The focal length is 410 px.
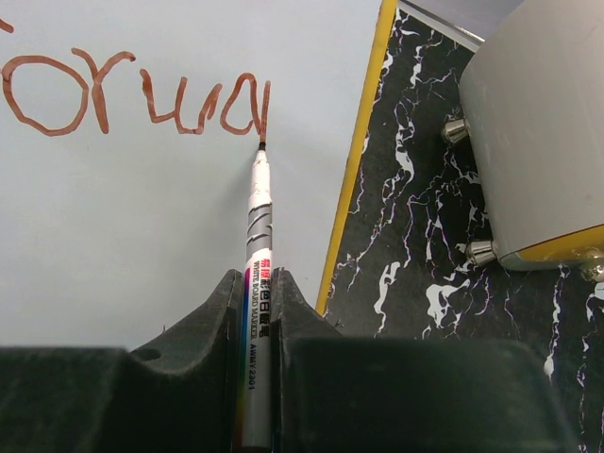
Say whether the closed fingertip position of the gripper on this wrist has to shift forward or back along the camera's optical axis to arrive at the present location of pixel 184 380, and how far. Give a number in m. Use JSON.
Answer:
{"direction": "back", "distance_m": 0.102}

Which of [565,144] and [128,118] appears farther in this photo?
[565,144]

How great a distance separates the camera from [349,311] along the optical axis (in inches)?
14.26

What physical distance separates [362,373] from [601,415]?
1.606 feet

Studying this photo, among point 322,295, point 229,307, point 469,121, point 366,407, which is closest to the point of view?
point 366,407

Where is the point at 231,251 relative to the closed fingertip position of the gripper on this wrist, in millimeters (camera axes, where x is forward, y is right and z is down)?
(74, -23, -6)

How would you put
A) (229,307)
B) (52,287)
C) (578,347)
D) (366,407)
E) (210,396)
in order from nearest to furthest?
(366,407)
(210,396)
(229,307)
(52,287)
(578,347)

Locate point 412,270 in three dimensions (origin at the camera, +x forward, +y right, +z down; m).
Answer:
(0.388, 0.103, 0.041)

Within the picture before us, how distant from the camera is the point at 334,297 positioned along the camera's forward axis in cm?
36.2

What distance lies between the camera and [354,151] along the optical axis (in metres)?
0.199

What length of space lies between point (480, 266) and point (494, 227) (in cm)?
7.4

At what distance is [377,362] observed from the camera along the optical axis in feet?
0.110

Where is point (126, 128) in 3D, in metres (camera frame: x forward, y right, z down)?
(0.169, -0.074, -0.041)

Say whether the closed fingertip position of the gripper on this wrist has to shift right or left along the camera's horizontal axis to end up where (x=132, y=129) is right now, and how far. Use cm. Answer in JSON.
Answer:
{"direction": "left", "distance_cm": 5.6}

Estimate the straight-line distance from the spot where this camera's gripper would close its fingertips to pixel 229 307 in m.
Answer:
0.046

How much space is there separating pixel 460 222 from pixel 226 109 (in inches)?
12.17

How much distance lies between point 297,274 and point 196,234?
0.218ft

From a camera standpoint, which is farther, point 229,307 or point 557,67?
point 557,67

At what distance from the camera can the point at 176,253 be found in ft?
0.708

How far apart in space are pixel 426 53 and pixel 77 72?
0.400 meters

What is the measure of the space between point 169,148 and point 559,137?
9.56 inches

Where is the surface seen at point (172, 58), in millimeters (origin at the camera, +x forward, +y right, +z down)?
(157, -51, -66)

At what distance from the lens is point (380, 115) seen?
1.387 ft

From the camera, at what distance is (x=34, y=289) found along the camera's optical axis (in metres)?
0.212

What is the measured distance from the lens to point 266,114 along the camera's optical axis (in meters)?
0.179

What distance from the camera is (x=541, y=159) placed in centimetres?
28.4
